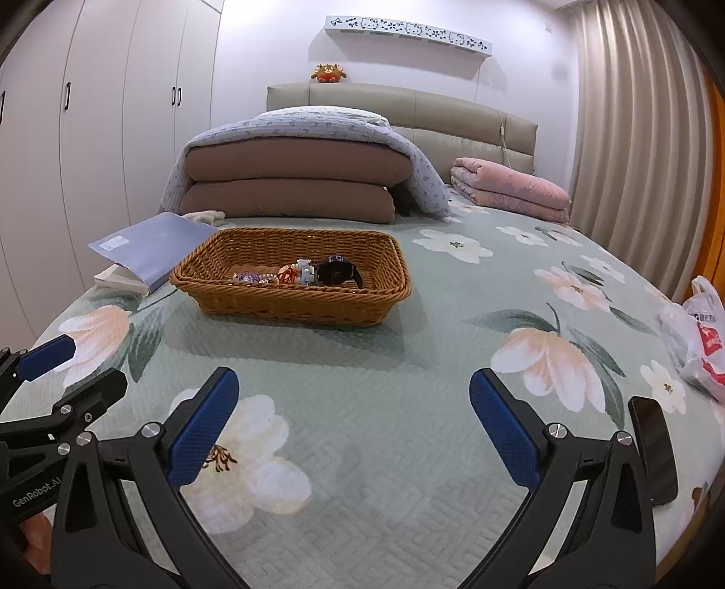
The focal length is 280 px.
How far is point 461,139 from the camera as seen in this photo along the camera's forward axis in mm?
1563

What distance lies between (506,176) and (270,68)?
1729 mm

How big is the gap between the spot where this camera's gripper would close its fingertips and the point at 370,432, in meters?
0.115

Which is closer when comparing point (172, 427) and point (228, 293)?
point (172, 427)

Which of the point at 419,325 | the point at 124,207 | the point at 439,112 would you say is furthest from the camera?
the point at 439,112

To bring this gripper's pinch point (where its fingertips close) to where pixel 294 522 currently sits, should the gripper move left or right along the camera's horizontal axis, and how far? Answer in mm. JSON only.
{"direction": "left", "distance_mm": 40}

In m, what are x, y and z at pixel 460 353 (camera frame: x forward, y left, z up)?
(0.299, -0.123, -0.072)

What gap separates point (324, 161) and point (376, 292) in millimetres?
521

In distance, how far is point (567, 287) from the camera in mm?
482

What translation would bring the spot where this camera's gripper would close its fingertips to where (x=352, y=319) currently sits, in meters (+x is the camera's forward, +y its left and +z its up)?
(0.190, 0.002, 0.003)

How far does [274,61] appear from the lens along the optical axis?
145.0cm

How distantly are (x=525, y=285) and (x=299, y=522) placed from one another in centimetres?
52.5

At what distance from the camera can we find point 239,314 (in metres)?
0.334

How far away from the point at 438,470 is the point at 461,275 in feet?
1.229

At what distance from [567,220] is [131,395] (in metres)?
1.805

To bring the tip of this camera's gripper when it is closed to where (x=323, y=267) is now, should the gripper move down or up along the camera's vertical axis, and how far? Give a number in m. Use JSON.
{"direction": "up", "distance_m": 0.065}

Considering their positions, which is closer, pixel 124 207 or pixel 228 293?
pixel 228 293

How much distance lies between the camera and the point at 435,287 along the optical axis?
43.5 cm

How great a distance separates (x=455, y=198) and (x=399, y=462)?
1306 millimetres

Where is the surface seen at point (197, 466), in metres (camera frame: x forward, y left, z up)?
(0.067, 0.051, -0.058)

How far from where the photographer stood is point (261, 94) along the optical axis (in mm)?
1575

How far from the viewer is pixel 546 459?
0.055 meters

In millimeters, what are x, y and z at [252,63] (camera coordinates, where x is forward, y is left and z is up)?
(1446, 741, 1661)

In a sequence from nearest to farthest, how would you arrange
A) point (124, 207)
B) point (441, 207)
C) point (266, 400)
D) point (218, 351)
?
point (266, 400)
point (218, 351)
point (441, 207)
point (124, 207)

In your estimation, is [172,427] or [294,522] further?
[294,522]

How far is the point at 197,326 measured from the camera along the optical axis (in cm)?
30.6

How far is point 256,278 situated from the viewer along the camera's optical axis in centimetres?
34.6
